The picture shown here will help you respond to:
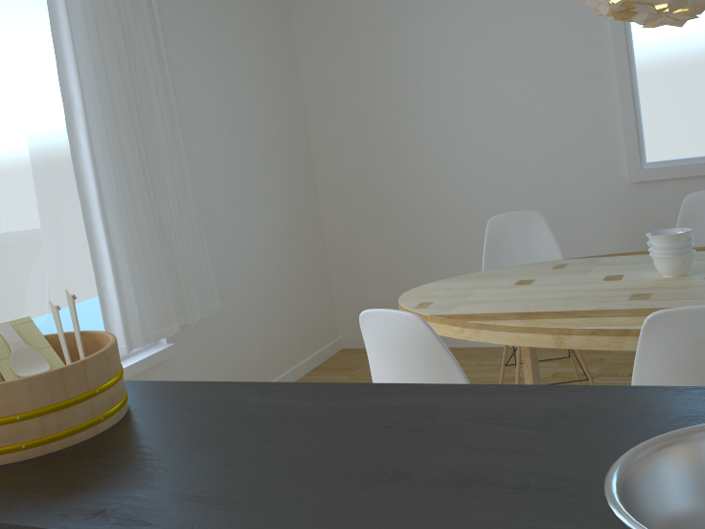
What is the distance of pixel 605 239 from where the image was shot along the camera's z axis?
185 inches

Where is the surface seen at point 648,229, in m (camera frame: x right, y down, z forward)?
(1.58, -0.19, 4.60)

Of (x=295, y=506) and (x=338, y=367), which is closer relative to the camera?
(x=295, y=506)

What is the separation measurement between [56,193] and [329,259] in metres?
2.25

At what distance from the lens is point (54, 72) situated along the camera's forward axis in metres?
3.52

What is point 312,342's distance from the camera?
17.1ft

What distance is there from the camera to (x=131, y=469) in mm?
1327

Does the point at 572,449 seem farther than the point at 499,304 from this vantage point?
No

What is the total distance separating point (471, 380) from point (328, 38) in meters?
2.22

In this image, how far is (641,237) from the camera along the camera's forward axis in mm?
4622

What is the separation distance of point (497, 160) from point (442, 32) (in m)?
0.80

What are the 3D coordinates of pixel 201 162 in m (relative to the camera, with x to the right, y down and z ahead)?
(-0.77, -0.52, 4.29)

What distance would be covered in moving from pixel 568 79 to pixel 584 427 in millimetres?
3670

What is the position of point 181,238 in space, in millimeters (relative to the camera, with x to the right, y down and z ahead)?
(-800, -123, 3934)

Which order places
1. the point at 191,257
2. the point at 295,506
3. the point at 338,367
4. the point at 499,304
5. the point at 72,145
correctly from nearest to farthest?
1. the point at 295,506
2. the point at 499,304
3. the point at 72,145
4. the point at 191,257
5. the point at 338,367

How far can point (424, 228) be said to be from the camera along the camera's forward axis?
16.8ft

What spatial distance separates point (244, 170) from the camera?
464 cm

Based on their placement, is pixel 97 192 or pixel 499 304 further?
pixel 97 192

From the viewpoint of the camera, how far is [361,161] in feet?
17.1

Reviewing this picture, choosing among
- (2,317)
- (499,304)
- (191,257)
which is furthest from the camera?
(191,257)

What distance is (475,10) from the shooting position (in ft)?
15.5

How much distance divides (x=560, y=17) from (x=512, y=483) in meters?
3.91

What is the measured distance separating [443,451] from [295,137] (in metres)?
4.11
